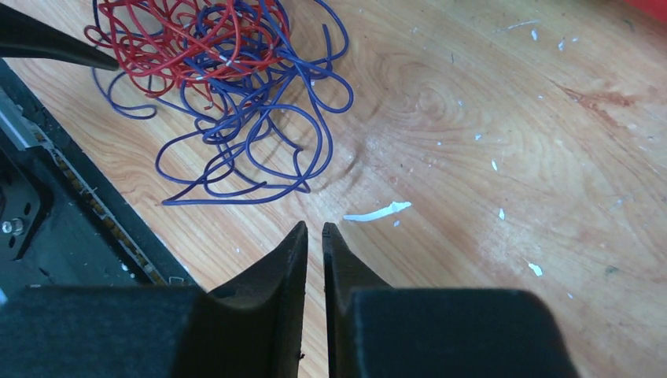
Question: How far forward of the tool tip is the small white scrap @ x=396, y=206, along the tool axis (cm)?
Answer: 1.6 cm

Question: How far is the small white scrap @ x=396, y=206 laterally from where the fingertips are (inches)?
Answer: Right by 1.5 in

